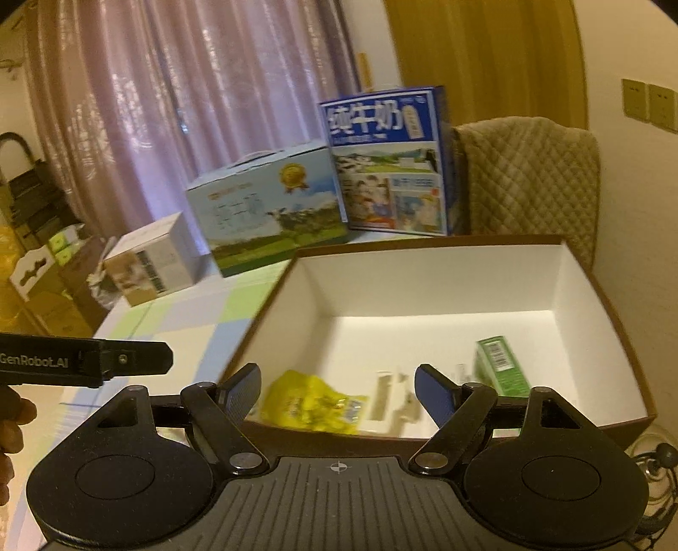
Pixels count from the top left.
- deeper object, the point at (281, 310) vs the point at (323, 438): The point at (281, 310)
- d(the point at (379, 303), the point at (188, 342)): 32.7 cm
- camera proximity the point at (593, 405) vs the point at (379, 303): The point at (593, 405)
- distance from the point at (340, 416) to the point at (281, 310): 13.6 cm
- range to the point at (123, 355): 13.2 cm
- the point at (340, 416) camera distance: 32.2 cm
